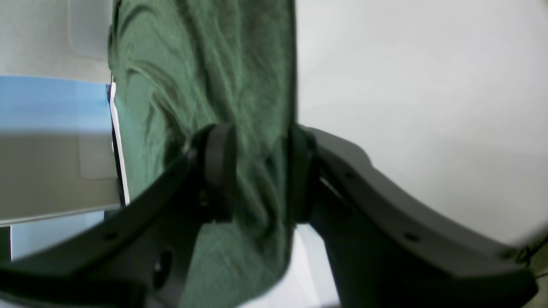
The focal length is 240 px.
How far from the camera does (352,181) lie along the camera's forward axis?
2.91 inches

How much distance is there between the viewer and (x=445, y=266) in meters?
0.046

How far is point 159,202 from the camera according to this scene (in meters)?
0.069

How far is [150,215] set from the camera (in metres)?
0.064

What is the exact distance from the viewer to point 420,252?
0.164 feet

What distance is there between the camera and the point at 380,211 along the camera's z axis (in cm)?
6.2

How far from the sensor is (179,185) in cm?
7.6
